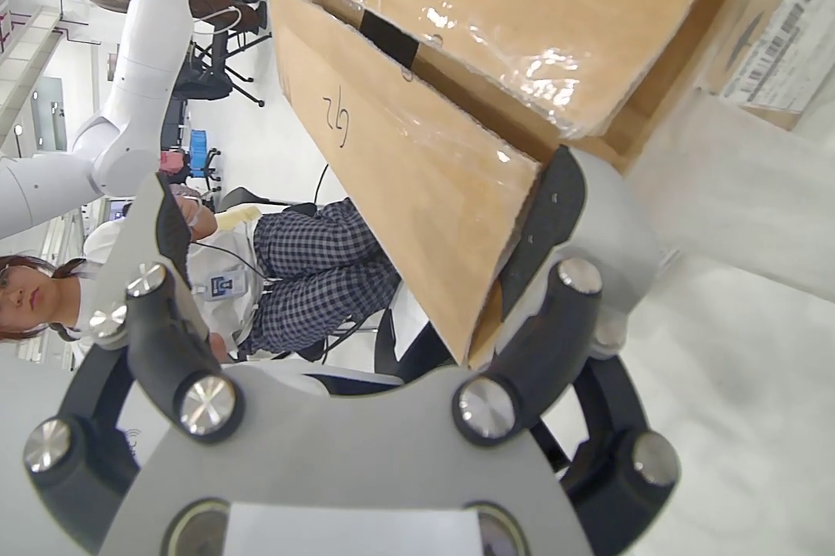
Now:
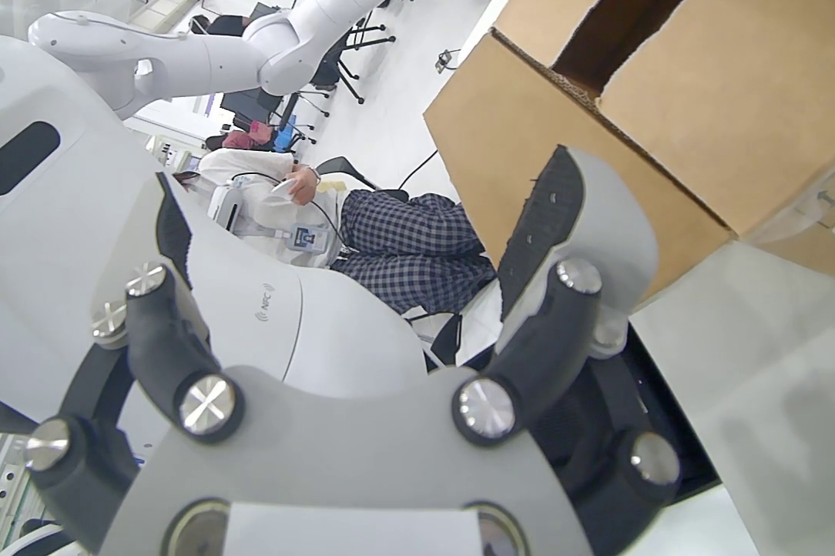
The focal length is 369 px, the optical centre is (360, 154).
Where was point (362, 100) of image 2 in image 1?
[262, 103]
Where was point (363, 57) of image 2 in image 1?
[250, 58]
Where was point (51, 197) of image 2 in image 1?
out of view
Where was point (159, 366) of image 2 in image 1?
on the gripper
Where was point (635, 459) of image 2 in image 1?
on the gripper
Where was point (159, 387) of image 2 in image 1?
on the gripper
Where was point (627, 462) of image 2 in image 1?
on the gripper
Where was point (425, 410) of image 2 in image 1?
on the gripper
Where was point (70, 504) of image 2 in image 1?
on the gripper
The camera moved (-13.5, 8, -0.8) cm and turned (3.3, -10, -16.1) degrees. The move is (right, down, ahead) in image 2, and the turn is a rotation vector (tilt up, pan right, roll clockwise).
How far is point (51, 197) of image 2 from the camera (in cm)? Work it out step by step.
In image 1: out of view, so can't triangulate
Estimated depth ≈ 24.8 cm
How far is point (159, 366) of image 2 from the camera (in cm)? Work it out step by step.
In image 1: it moves with the camera, so can't triangulate
Estimated depth ≈ 6.3 cm
